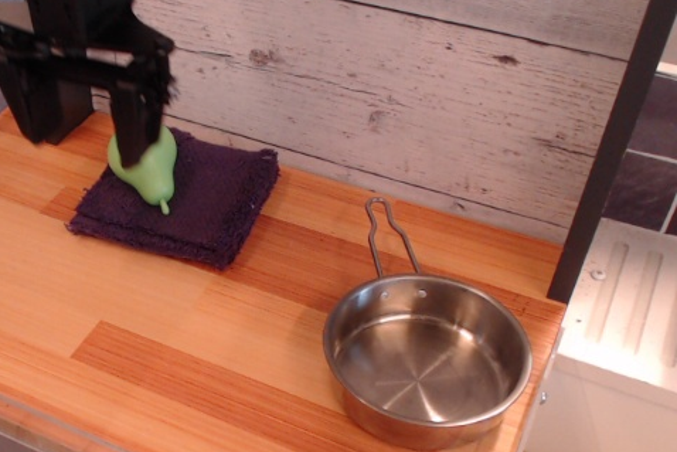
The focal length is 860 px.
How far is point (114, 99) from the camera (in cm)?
38.9
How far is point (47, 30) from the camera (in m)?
0.383
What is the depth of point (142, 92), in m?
0.387
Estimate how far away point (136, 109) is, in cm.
38.8
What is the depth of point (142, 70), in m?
0.382
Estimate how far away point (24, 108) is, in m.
0.421
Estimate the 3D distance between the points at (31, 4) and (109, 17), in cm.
3.5
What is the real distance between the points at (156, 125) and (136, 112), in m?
0.032
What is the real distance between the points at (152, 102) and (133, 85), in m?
0.015
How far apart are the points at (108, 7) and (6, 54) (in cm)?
5.5
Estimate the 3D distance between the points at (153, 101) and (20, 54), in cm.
7.2
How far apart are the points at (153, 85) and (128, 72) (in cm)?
1.3
